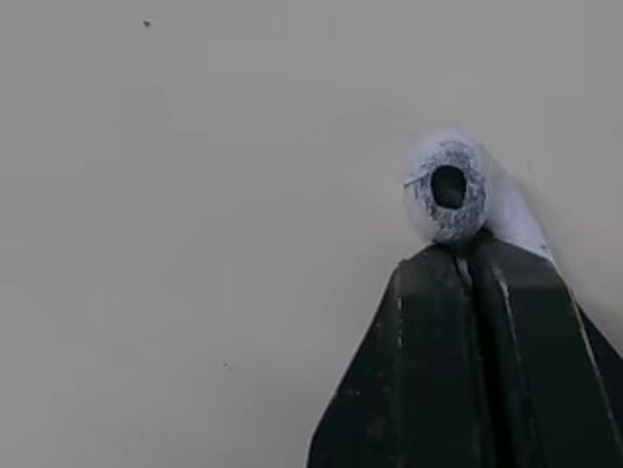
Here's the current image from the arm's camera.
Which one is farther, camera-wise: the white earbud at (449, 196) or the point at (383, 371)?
The white earbud at (449, 196) is farther.
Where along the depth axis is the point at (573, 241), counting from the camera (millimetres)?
Depth: 97 mm.
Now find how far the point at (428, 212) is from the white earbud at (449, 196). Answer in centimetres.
About 0.5 cm, straight-line.
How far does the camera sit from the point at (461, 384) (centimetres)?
6.6 cm from the camera.
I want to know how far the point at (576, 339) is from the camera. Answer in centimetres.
About 6.8 cm from the camera.
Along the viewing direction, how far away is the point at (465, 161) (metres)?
Somewhere near 0.099 m.
